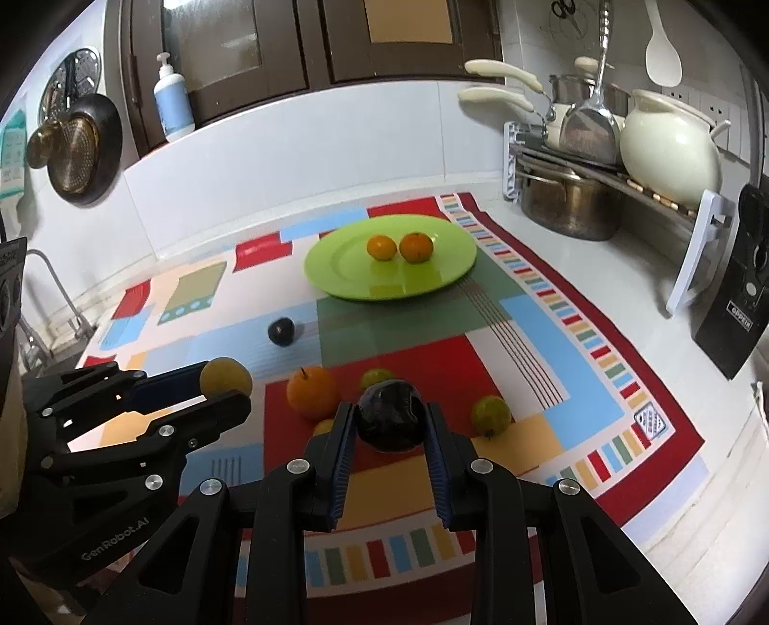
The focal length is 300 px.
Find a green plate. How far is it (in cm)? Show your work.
Position in the image: (340, 265)
Endpoints: (304, 267), (476, 248)
Size in the image = sqrt((476 - 304)^2 + (267 - 248)^2) = 173 px
Real size ≈ 21.7 cm
Distance = focal length * real size / size in the image = 300 * 21.7 / 173 = 37.6 cm
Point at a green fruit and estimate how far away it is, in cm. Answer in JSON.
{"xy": [492, 417], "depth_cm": 18.1}
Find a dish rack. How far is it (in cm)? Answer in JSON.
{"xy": [522, 135], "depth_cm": 42.2}
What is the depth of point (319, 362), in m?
0.262
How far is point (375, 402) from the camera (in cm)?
11.0
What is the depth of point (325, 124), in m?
0.391
